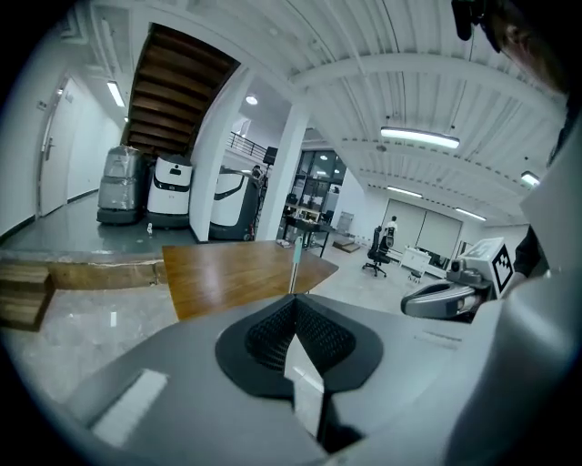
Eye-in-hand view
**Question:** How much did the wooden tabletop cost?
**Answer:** Can't tell from the photo.

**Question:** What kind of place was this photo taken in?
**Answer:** It was taken in a large indoor workspace with white walls and a shiny floor.

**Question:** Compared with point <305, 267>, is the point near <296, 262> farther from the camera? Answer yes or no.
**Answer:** No.

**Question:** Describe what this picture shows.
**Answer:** A fisheye view over a gray and black gripper shows a brown wooden surface in a bright white workspace, with large machines under a staircase on the left and an office chair farther back.

